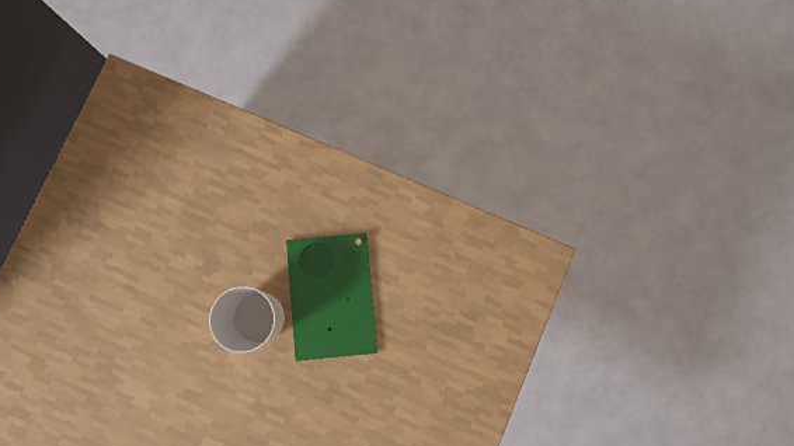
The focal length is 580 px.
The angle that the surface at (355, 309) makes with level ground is 1 deg.
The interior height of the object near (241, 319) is 10.1 cm.
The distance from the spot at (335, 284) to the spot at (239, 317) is 14.5 cm.
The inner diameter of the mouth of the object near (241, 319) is 7.9 cm.
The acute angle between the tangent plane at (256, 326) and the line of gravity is 90 deg.
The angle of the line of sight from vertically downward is 8 deg.
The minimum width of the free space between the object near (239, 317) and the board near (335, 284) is 1.1 cm.
